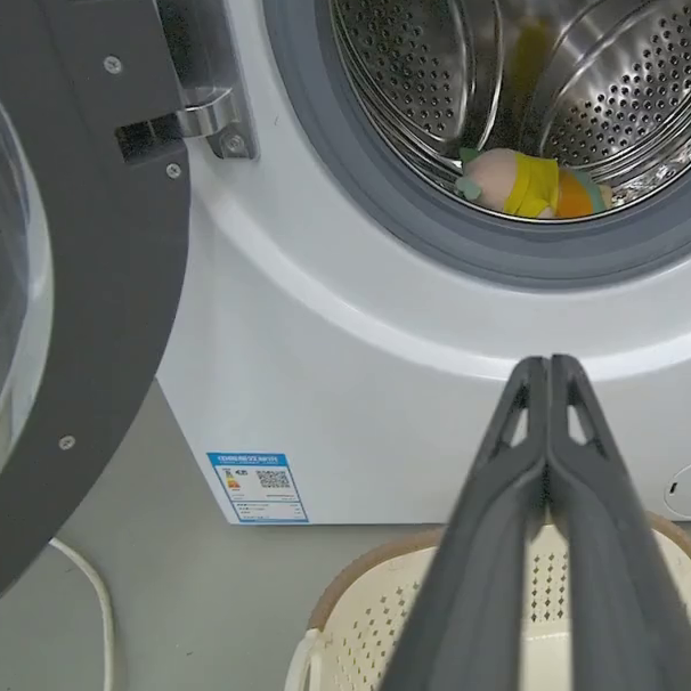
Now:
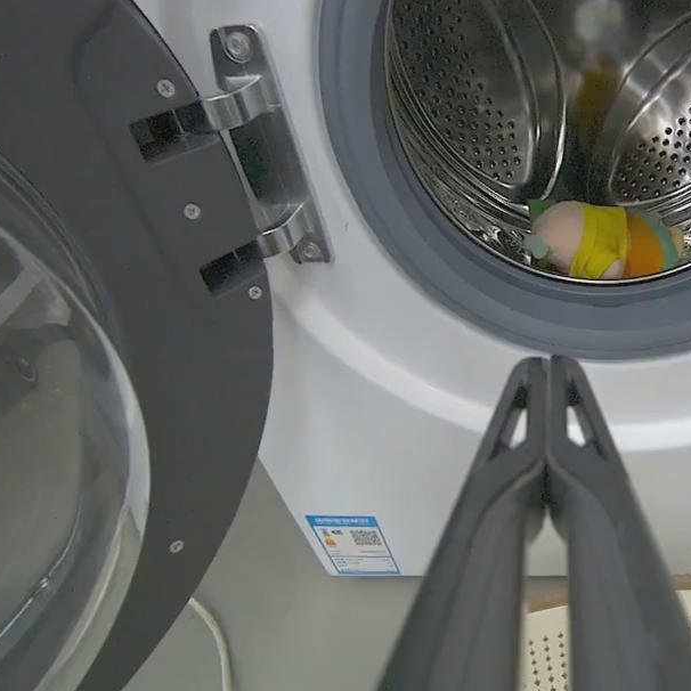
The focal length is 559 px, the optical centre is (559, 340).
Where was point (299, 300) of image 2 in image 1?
[217, 198]
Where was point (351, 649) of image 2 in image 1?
[251, 599]
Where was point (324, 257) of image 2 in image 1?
[249, 152]
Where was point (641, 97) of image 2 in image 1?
[576, 59]
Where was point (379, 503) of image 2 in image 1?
[292, 440]
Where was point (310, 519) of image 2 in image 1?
[212, 457]
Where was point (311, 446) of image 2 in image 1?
[219, 369]
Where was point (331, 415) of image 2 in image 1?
[244, 333]
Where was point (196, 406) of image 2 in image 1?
[99, 285]
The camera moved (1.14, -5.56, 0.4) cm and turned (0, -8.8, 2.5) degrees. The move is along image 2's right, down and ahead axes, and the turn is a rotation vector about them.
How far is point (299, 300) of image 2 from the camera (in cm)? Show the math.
Same point in image 1: (217, 198)
Lens distortion: small
With the camera's turn undone = (217, 198) rotated by (0, 8.8, -2.5) degrees = (320, 221)
Shift in y = 221 - 300 = -79 px
Pixels from centre = 221 - 340 = -119 px
Depth = (focal length * move down - pixels from centre * move ahead) / shift = (559 * (-5.56) - (-119) * 0.4) / (-79) = (-3108.04 - (-47.6)) / (-79) = -3060.44 / (-79) = 38.7 cm
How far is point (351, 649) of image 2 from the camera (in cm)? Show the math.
Same point in image 1: (251, 599)
Lens distortion: small
With the camera's turn undone = (251, 599) rotated by (0, 8.8, -2.5) degrees = (365, 592)
Shift in y = 592 - 649 = -57 px
Pixels from centre = 592 - 340 = 252 px
Depth = (focal length * move down - pixels from centre * move ahead) / shift = (559 * (-5.56) - 252 * 0.4) / (-57) = (-3108.04 - 100.8) / (-57) = -3208.84 / (-57) = 56.3 cm
